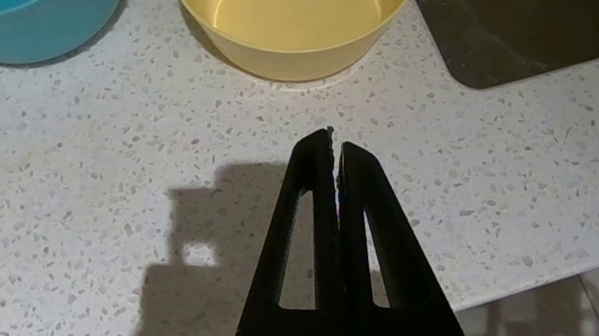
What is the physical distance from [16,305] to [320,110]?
179 millimetres

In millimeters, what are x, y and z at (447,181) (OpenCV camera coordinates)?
(74, 7, 271)

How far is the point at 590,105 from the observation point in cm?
28.6

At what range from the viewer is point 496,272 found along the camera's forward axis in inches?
9.96

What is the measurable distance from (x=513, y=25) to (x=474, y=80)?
0.142ft

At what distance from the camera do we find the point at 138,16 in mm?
304

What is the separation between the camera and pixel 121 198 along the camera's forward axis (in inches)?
10.45

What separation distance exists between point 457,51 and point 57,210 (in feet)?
0.75

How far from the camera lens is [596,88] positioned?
289 millimetres

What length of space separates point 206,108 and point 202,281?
93mm

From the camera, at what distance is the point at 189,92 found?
288mm

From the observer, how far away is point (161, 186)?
0.27m

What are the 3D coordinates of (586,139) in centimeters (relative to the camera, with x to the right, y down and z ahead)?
(14.8, -1.5, 27.9)

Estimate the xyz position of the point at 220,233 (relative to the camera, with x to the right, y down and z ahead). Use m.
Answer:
(-0.039, 0.032, 0.259)

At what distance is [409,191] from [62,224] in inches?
6.88

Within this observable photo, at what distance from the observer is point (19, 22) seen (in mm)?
242

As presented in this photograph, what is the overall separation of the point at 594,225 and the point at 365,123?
12.2 centimetres

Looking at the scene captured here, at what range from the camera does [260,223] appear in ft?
0.86
